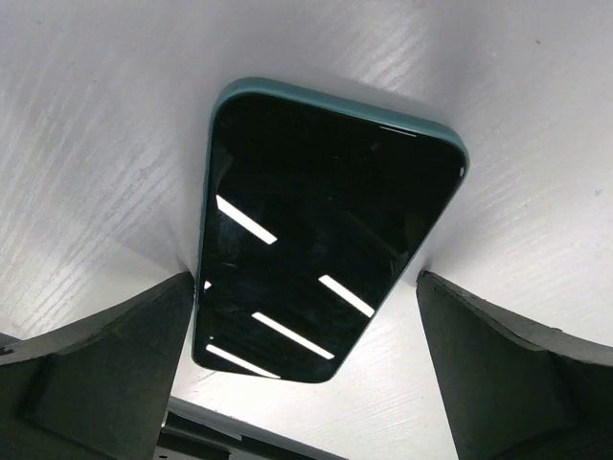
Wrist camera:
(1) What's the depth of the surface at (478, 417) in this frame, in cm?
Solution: about 9cm
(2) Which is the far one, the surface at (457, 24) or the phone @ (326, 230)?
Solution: the phone @ (326, 230)
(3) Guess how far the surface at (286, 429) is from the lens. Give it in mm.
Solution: about 251mm
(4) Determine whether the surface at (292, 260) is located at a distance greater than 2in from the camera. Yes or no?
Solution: yes
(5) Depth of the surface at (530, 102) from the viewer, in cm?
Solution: about 10cm
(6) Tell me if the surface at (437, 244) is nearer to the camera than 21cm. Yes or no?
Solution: yes
